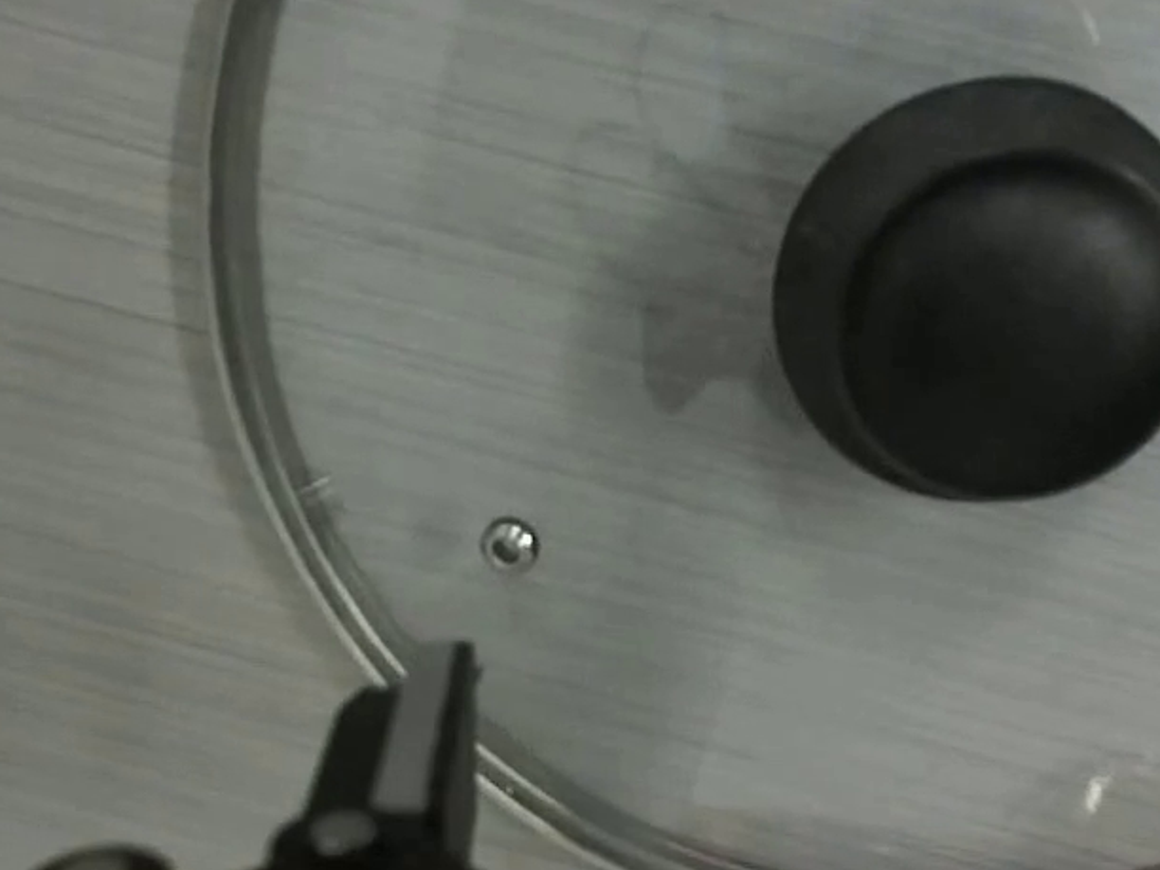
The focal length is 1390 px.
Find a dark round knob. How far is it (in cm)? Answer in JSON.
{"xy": [994, 290], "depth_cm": 17.7}
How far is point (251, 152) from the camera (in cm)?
23.8
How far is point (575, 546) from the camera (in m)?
0.256
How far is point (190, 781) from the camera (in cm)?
28.6
